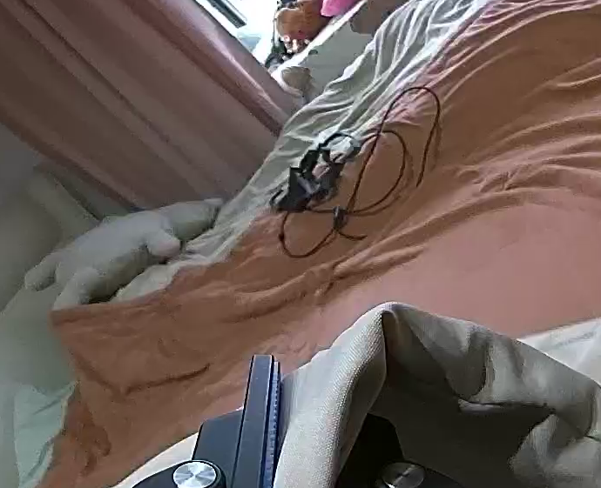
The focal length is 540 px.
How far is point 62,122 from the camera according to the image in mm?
1860

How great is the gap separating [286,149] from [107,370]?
0.747 m

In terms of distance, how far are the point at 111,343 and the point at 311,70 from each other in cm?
109.2

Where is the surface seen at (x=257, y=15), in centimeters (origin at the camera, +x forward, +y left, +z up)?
(243.4, 20.5, 110.5)

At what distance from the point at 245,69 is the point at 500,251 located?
132.9cm

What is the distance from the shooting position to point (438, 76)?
91.3 centimetres

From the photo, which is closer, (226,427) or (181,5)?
(226,427)

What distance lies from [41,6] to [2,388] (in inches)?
50.57

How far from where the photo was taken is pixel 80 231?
1995mm

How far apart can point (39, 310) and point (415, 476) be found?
5.888 ft

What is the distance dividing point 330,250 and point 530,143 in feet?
1.290

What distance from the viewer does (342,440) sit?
0.087 m

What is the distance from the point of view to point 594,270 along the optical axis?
0.439m

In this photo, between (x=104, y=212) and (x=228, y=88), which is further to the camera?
(x=104, y=212)

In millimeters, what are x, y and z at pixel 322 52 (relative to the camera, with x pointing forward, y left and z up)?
(1724, -76, 639)

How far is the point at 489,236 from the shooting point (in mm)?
626

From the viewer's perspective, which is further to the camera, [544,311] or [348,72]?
[348,72]

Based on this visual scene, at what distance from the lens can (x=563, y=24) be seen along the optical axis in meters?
0.722

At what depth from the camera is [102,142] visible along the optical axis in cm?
189.0

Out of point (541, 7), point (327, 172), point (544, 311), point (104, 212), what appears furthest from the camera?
point (104, 212)

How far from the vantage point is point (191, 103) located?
1771mm

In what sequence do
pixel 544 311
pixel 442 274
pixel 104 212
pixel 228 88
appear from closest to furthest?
pixel 544 311 < pixel 442 274 < pixel 228 88 < pixel 104 212

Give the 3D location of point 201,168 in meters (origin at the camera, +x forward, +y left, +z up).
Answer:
(1.895, 0.353, 0.270)
